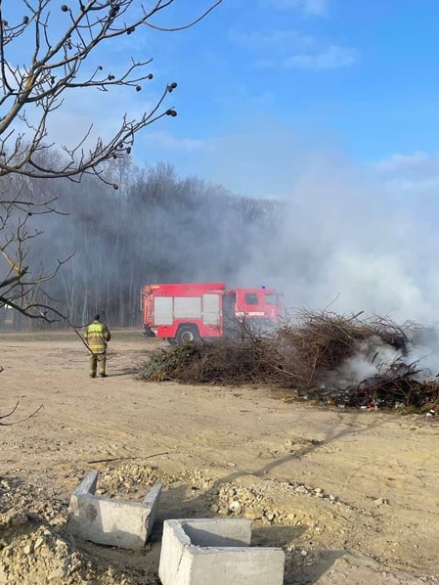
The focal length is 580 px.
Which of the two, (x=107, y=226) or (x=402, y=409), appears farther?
(x=107, y=226)

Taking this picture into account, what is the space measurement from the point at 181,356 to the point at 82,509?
927 cm

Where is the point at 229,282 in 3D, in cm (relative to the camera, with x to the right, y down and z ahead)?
(57, -59, 3362)

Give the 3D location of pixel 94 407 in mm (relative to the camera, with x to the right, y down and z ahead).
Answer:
(-2112, 1941, 9792)

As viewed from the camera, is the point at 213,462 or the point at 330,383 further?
the point at 330,383

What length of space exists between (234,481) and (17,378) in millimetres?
8706

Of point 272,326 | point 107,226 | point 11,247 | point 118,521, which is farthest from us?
point 107,226

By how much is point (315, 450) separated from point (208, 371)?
5.93 meters

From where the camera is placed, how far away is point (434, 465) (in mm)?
6679

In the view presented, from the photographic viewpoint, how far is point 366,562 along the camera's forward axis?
161 inches

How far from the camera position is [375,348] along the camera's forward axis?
11.4 metres

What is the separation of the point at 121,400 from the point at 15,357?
8.02 metres

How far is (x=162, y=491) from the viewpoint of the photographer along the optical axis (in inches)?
214

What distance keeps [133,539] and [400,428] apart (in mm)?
5376

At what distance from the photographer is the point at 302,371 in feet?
37.8

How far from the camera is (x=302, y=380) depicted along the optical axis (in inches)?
450

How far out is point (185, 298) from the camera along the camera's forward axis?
70.6ft

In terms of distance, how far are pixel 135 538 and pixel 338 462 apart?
321 cm

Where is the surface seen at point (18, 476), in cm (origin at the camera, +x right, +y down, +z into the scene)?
(-198, 181, 571)

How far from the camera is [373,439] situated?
25.5 feet

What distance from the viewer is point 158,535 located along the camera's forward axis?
4415mm

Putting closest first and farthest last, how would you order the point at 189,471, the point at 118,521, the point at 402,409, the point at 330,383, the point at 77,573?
1. the point at 77,573
2. the point at 118,521
3. the point at 189,471
4. the point at 402,409
5. the point at 330,383

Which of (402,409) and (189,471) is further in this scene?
(402,409)
